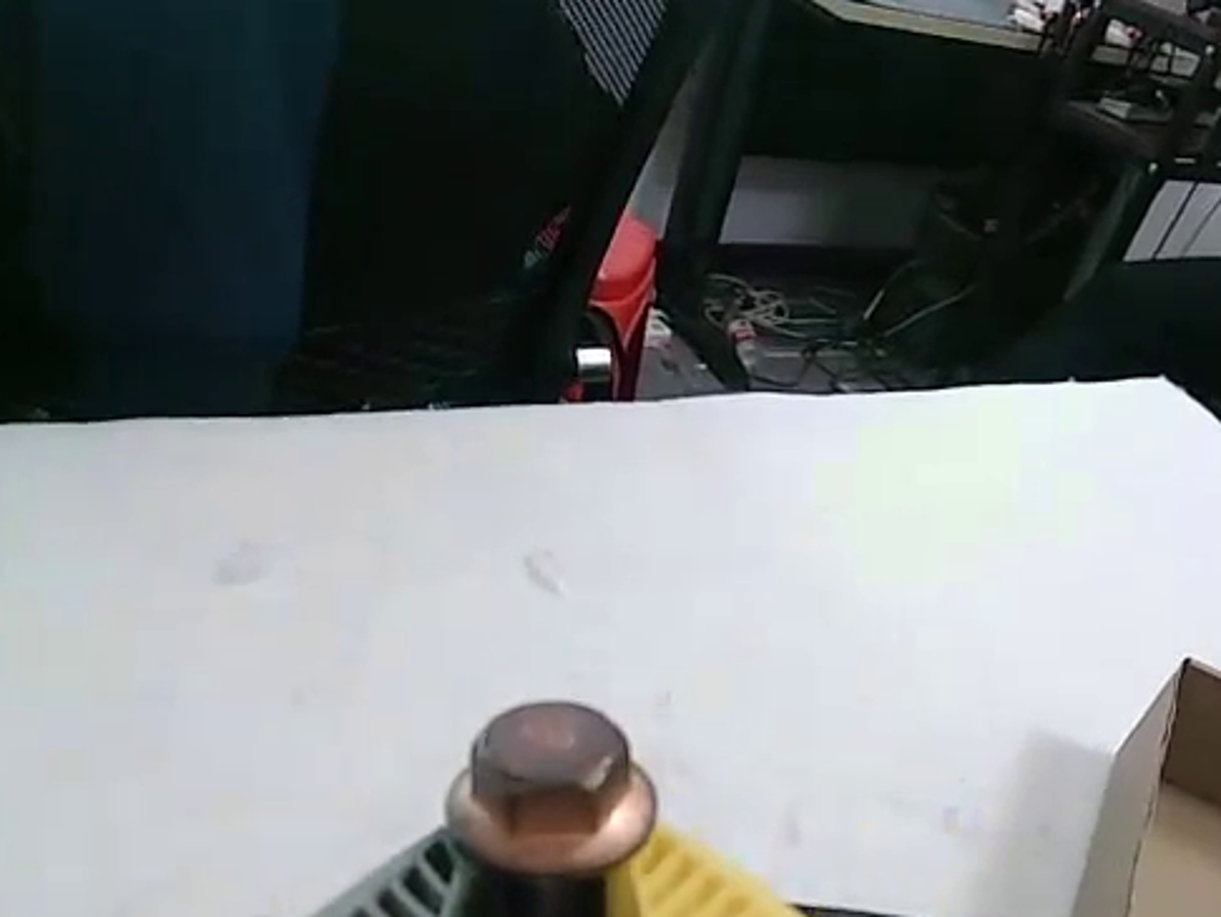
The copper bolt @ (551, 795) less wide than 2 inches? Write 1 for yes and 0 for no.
1
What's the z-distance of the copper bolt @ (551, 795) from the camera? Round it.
11 centimetres
